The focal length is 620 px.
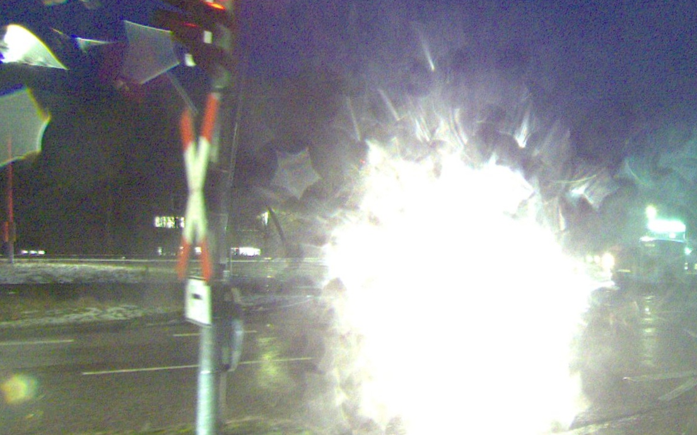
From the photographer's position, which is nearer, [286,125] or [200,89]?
[200,89]

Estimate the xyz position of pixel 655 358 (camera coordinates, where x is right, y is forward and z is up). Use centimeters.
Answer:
(427, 807, -189)

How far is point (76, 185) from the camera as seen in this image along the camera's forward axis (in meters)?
48.3

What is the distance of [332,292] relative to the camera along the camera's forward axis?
19.4m

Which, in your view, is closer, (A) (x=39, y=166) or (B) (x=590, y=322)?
(B) (x=590, y=322)

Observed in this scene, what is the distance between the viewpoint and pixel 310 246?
179 feet

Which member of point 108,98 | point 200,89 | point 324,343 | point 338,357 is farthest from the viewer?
point 108,98

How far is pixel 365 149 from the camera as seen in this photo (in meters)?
50.3

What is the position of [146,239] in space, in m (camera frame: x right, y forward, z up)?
(-1.36, 4.52, -0.16)

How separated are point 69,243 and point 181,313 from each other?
48291mm

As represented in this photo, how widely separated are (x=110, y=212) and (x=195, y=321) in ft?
155

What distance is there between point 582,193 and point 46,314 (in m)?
63.7

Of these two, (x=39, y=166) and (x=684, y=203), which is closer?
(x=684, y=203)

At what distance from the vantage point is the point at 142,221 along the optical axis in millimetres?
4513

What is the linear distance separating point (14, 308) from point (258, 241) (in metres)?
39.4

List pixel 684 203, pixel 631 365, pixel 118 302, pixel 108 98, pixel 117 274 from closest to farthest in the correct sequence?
pixel 631 365
pixel 118 302
pixel 684 203
pixel 117 274
pixel 108 98

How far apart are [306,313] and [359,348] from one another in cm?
492

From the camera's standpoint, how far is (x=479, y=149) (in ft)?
206

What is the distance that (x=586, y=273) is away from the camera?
3428 cm

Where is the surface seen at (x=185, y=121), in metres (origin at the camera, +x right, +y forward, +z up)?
(-1.15, 4.78, 0.66)

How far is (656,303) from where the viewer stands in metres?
17.3

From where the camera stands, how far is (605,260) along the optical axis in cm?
5456

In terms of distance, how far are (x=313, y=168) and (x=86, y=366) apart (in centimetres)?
4665
